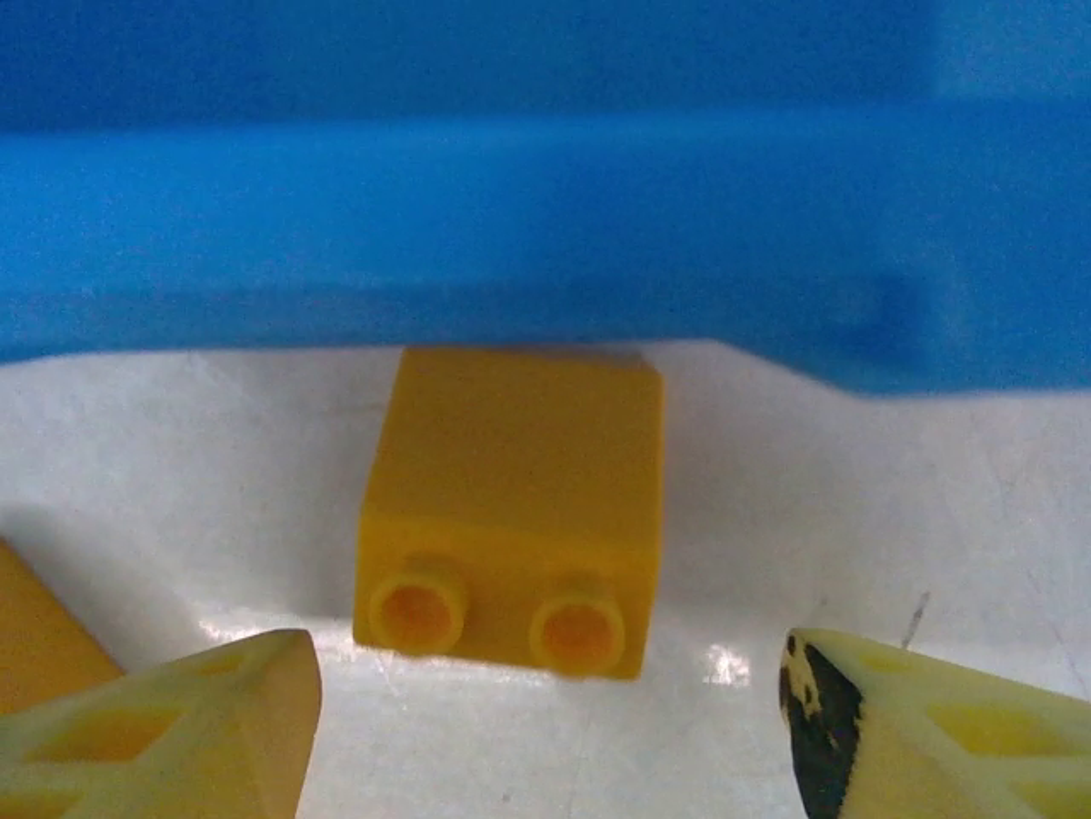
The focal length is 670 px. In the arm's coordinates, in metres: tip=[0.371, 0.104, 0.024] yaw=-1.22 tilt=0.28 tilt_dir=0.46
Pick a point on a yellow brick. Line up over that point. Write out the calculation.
Yellow brick: pixel (512, 493)
Spot straight below the gripper: (550, 628)
Gap right in the picture ≈ -0.004 m
Gap up in the picture ≈ 0.030 m
Picture right, in the arm's axes = (cos(yaw), sin(yaw)) = (cos(-1.22), sin(-1.22)) = (0.344, -0.939)
Picture up, in the arm's axes = (-sin(yaw), cos(yaw)) = (0.939, 0.344)
Move = gap right * picture right + gap up * picture up = -0.004 * (0.344, -0.939) + 0.030 * (0.939, 0.344) = (0.027, 0.014) m
New position = tip + move = (0.371, 0.104) + (0.027, 0.014) = (0.398, 0.118) m
Distance to move = sqrt(0.027^2 + 0.014^2) = 0.030 m
Lined up before the move (within 0.02 m)? 0.030 >= 0.02, so no
